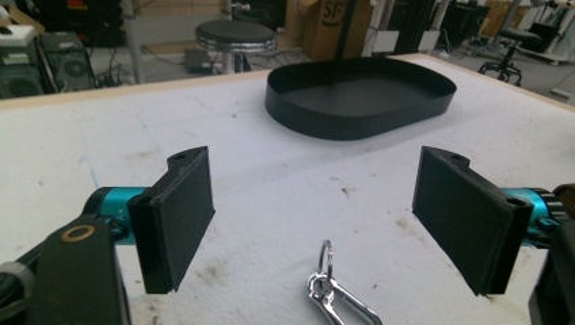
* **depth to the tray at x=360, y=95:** 43 cm.
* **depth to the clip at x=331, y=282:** 18 cm.
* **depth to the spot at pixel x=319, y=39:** 257 cm.
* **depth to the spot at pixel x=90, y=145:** 26 cm.
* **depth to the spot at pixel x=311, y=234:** 21 cm.
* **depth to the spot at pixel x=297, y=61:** 261 cm.
